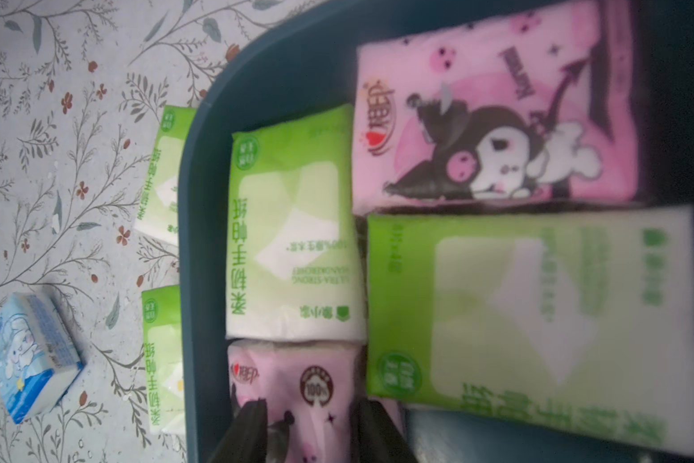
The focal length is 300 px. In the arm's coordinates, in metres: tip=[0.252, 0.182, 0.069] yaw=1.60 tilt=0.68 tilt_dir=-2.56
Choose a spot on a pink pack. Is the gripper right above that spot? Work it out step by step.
Pink pack: pixel (281, 367)
Where the gripper would land: (313, 420)
Offset right in the image ≈ -0.008 m
Offset up in the image ≈ 0.015 m
Image right, in the arm's axes = (cos(yaw), sin(yaw)) = (cos(1.60), sin(1.60)) = (-0.029, 1.000)
Image up, in the arm's axes = (-sin(yaw), cos(yaw)) = (-1.000, -0.029)
Move = offset right × image right + offset up × image up = -0.008 × (-0.029, 1.000) + 0.015 × (-1.000, -0.029) = (-0.015, -0.008) m
Goal = tip + move = (0.252, 0.182) + (-0.015, -0.008) = (0.237, 0.174) m
Distance to move = √((-0.015)² + (-0.008)²) = 0.017 m
Lined up (within 0.02 m)? 0.017 < 0.02, so yes
